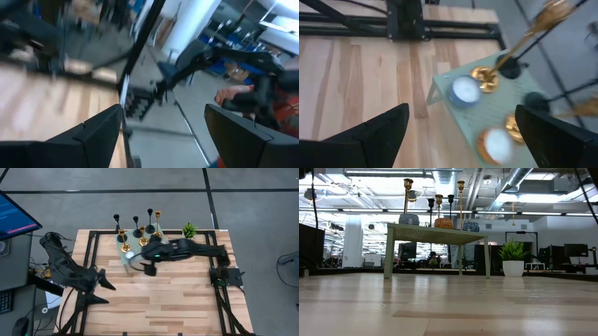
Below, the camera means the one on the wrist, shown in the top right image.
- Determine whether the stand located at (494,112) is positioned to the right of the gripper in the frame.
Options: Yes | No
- Yes
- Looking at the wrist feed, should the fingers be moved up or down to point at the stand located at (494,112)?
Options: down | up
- down
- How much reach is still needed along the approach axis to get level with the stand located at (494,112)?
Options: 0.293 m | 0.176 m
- 0.176 m
